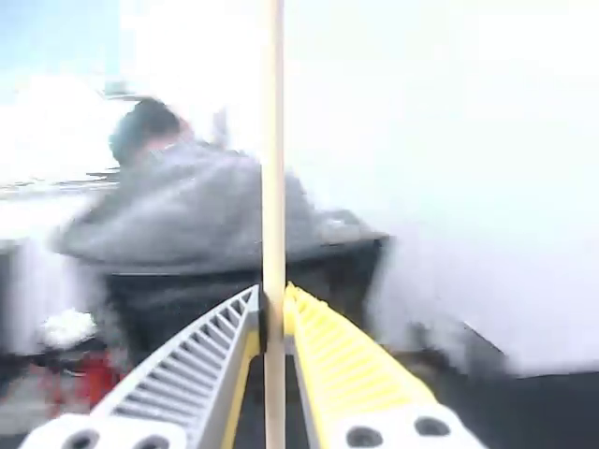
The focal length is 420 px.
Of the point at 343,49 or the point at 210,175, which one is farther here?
the point at 343,49

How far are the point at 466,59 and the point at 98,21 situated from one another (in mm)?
1647

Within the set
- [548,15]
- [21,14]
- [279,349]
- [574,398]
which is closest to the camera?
[279,349]

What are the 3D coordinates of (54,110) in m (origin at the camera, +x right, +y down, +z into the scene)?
(-1.074, -0.497, 1.954)

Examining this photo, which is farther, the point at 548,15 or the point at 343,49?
the point at 343,49

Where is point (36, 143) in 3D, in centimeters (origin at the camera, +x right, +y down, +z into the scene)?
(-115.0, -34.6, 194.6)

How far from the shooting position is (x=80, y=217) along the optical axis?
62.8 cm

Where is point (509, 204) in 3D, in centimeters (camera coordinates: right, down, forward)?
(50.7, -3.5, 98.3)

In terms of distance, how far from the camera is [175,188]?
61.7 cm

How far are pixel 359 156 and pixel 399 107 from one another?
7.21 inches

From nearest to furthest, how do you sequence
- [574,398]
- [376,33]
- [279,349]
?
[279,349], [574,398], [376,33]

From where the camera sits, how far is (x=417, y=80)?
1.13 m

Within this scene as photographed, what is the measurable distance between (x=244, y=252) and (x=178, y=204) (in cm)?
11.8

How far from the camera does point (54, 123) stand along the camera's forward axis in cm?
195.4

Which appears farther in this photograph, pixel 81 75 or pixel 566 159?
pixel 81 75

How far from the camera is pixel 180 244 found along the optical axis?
1.973ft

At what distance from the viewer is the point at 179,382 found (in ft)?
0.28

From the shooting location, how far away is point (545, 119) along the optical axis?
909 mm

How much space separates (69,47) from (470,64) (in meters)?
1.75

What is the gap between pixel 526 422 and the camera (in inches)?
18.57

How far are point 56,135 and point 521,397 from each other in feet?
6.76

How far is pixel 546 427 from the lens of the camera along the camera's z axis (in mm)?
460

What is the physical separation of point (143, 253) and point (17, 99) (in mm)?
1792
